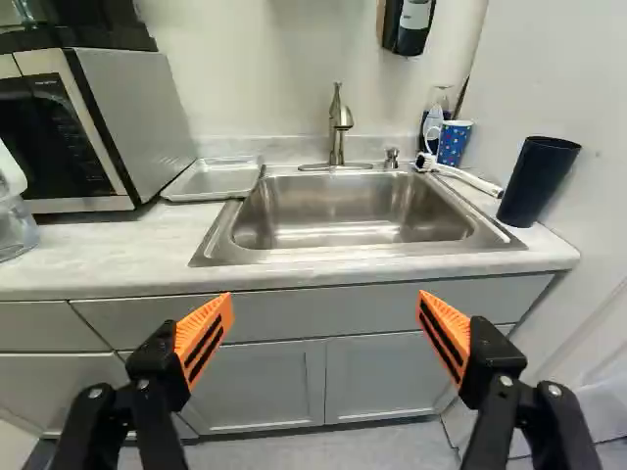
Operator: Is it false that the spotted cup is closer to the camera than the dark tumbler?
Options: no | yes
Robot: yes
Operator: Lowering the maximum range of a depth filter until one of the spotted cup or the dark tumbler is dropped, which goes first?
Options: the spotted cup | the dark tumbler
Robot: the spotted cup
